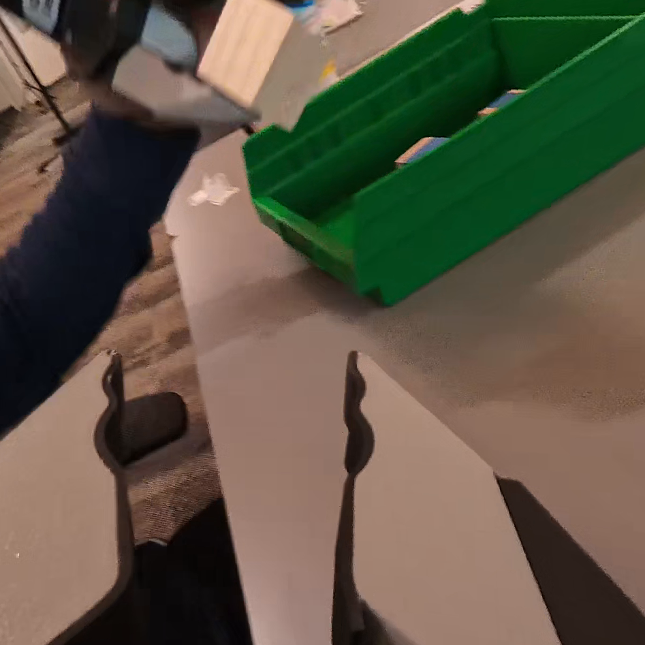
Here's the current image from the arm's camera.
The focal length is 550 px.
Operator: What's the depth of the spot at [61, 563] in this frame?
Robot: Estimated at 0.07m.
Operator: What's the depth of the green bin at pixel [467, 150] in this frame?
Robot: Estimated at 0.40m.
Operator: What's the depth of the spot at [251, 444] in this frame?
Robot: Estimated at 0.38m.
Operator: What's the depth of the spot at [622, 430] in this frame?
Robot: Estimated at 0.31m.
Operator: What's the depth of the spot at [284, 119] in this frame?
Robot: Estimated at 0.29m.
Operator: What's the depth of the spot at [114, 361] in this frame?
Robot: Estimated at 0.12m.
